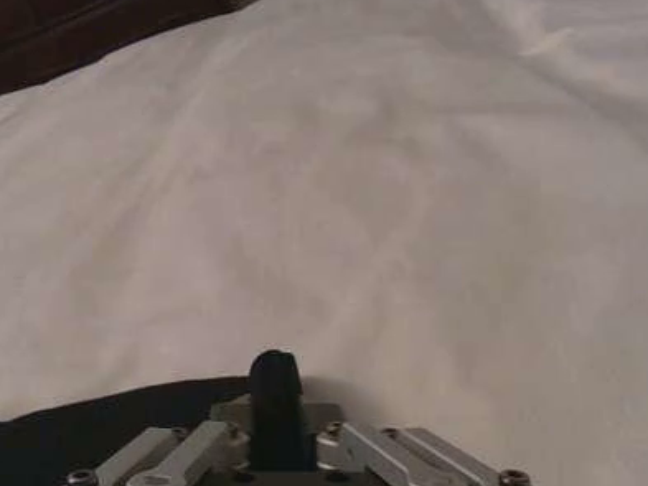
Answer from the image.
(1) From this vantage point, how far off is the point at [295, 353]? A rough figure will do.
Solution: The camera is 255 millimeters from the point at [295, 353].
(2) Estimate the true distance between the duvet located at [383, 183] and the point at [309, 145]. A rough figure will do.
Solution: About 84 millimeters.
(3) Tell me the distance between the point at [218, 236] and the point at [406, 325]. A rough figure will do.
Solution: They're about 139 millimeters apart.
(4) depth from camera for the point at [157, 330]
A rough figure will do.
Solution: Estimated at 297 millimeters.
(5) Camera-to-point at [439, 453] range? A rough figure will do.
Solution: Close to 161 millimeters.
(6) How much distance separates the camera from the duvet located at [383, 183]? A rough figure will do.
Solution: 347 millimeters from the camera.
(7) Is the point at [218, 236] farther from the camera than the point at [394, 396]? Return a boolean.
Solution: True
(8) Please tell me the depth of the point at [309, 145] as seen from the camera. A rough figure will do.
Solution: The point at [309, 145] sits about 414 millimeters away.
